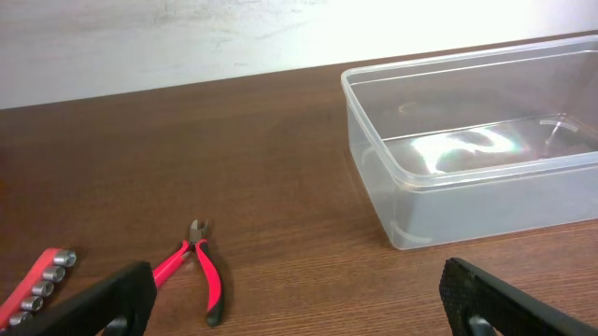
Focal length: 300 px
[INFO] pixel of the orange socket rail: (35, 285)
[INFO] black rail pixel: no black rail in view
